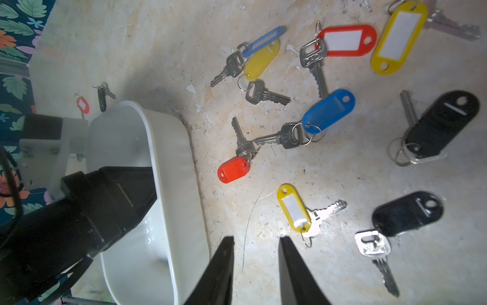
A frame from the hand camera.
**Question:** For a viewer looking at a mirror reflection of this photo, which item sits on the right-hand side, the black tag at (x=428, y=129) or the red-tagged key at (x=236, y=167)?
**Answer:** the red-tagged key

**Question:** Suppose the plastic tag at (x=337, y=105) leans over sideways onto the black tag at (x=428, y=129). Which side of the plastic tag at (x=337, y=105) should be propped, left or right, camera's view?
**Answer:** right

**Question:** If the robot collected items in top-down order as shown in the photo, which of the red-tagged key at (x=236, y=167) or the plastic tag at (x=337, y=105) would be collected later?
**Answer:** the red-tagged key

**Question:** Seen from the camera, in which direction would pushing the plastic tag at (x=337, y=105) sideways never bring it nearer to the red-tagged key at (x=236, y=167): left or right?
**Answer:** right

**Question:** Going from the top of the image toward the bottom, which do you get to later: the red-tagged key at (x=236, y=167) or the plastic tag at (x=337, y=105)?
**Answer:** the red-tagged key

